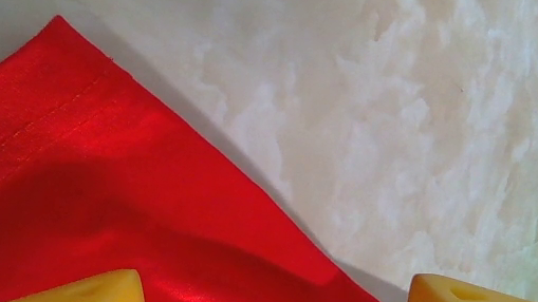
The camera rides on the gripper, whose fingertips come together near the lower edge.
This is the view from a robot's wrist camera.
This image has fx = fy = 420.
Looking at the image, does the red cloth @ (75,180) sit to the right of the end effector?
No.
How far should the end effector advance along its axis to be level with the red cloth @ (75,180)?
About 2.1 centimeters.
